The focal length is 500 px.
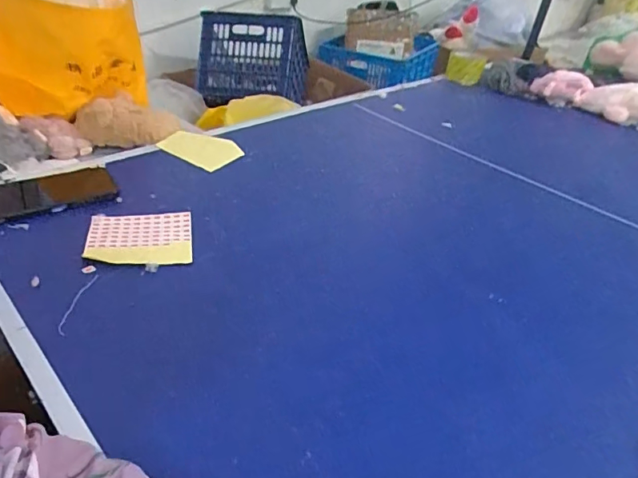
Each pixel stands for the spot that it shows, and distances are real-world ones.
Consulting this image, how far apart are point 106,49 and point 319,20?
161.2cm

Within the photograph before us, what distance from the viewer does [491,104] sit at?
1.18m

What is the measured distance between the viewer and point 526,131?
1.07 meters

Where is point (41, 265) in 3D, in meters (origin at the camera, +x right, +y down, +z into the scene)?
(-0.297, 0.029, 0.509)

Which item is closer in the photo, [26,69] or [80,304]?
[80,304]

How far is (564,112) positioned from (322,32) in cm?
139.5

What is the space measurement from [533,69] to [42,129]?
109.4 centimetres

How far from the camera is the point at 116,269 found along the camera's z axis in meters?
0.52

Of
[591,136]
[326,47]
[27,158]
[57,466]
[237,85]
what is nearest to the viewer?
[57,466]

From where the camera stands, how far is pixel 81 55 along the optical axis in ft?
2.25

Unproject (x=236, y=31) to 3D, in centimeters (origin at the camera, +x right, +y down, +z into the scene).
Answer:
(-26.4, -66.2, 156.3)

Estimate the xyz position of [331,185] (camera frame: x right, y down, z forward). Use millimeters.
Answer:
(16, -78, 727)

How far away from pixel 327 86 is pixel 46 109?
4.833ft

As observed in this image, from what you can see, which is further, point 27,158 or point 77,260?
point 27,158

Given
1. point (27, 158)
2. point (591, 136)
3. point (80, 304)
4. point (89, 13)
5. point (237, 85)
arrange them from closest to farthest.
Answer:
point (80, 304) < point (89, 13) < point (27, 158) < point (591, 136) < point (237, 85)

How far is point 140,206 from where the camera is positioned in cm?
62.9

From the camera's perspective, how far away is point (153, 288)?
52.0 cm

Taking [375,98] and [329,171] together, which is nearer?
[329,171]

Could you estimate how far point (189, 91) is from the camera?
1.50 m

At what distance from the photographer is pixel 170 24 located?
166.1 centimetres

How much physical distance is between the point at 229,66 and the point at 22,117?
1.06 meters

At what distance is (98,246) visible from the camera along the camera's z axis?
552 millimetres

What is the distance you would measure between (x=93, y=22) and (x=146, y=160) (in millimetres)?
194
